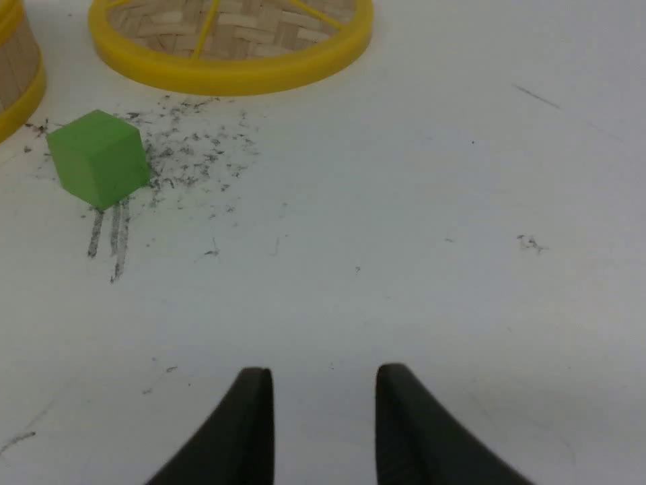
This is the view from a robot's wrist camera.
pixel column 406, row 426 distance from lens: 9.0 cm
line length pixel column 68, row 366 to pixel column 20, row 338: 2.9 cm
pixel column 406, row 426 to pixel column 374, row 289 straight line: 19.9 cm
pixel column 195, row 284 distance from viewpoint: 28.9 cm
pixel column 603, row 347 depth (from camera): 26.9 cm
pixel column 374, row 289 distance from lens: 28.9 cm
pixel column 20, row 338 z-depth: 26.2 cm
